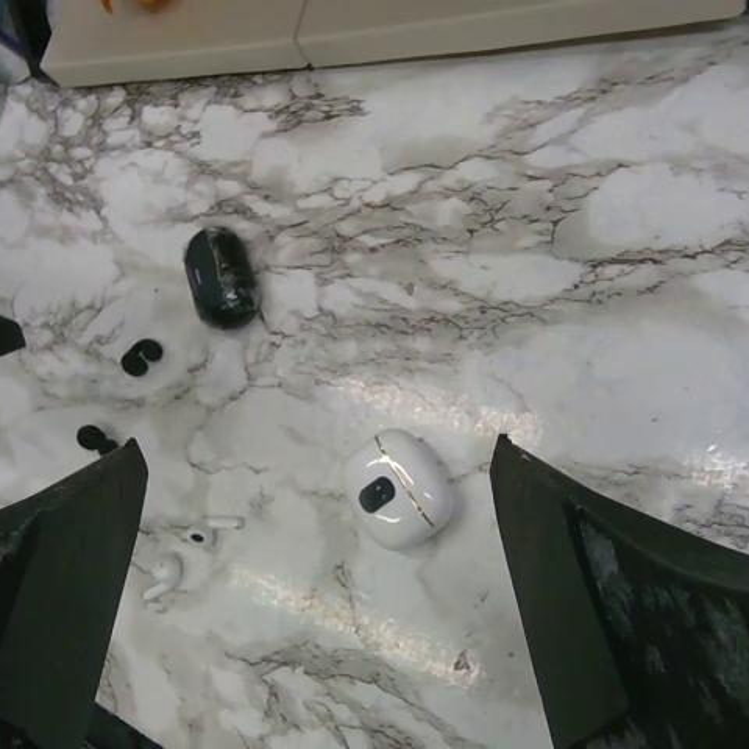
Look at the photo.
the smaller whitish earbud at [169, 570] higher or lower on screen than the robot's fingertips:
Lower.
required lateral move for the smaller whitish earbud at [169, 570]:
Left.
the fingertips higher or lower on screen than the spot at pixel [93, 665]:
Higher.
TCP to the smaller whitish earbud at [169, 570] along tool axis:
5.8 centimeters.
